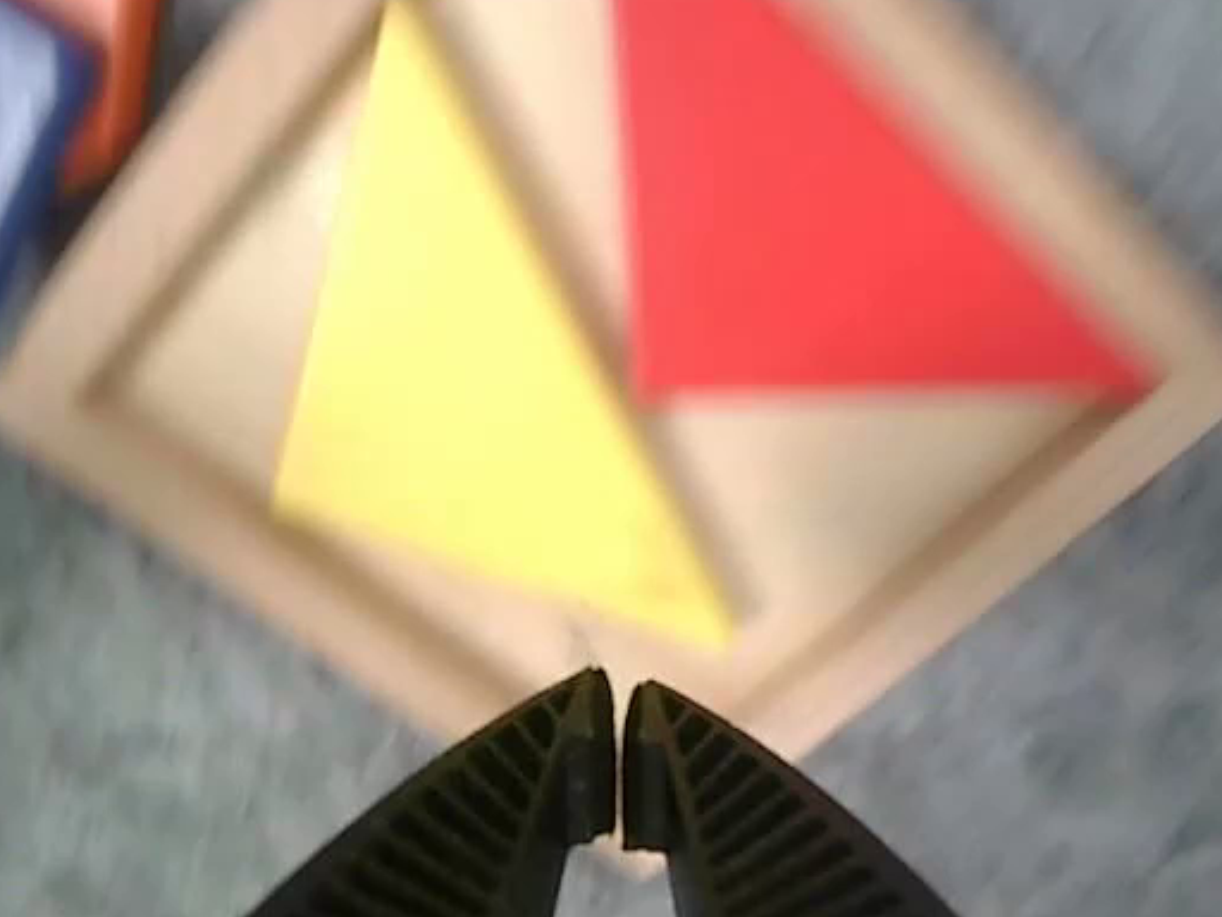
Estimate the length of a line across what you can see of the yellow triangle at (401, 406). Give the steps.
True size ≈ 5.1 cm
Opposite edges: (277, 473), (571, 315)
Size in the image = sqrt((571 - 277)^2 + (473 - 315)^2) = 334 px
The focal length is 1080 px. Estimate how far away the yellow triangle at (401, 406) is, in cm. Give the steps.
Depth = focal length * true size / size in the image = 1080 * 5.1 / 334 = 16.5 cm
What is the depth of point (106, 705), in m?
0.182
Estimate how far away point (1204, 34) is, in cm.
13.6
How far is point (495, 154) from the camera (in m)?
0.142
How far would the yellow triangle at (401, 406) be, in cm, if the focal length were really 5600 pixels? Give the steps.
Depth = focal length * true size / size in the image = 5600 * 5.1 / 334 = 85.5 cm
